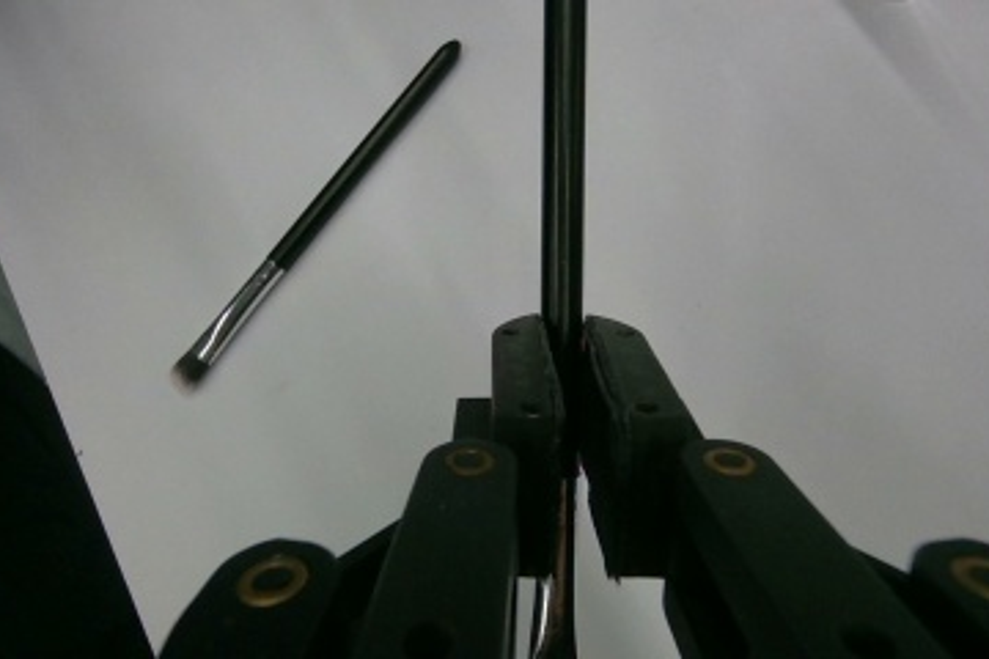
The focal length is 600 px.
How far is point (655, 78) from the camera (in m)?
0.207
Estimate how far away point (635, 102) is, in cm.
20.6
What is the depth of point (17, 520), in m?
0.241
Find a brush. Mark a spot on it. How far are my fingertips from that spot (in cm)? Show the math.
Where the fingertips would meet: at (557, 363), depth ~ 11.2 cm
Brush: at (314, 218), depth ~ 20.3 cm
Ahead = object depth - fingertip depth = 20.3 - 11.2 = 9.1 cm
Right of the fingertips ~ -7.5 cm
Down from the fingertips ~ -4.4 cm
Straight-line distance = sqrt(ahead**2 + right**2 + down**2) = sqrt(9.1**2 + (-7.5)**2 + (-4.4)**2) = 12.6 cm
